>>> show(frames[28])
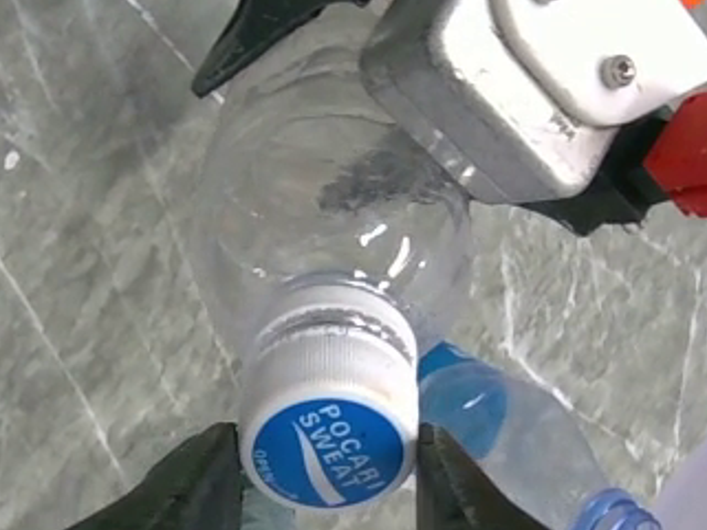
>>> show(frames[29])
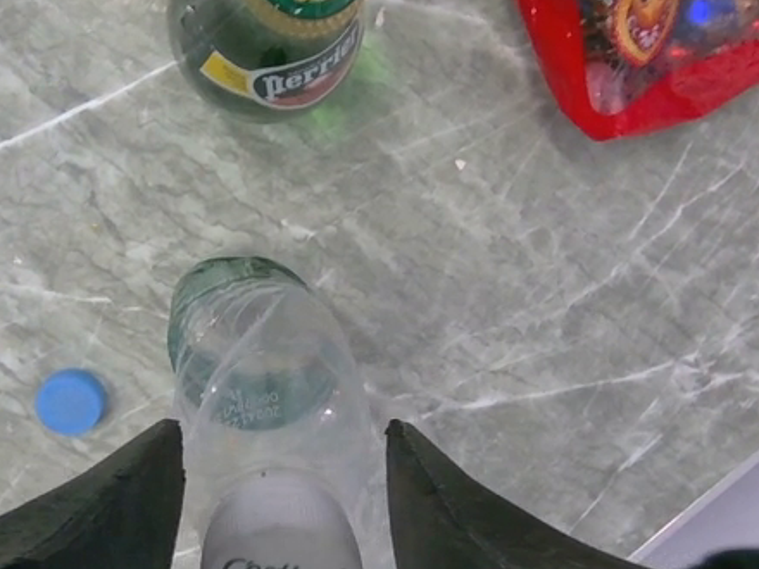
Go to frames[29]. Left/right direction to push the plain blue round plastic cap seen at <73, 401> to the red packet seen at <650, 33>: right.
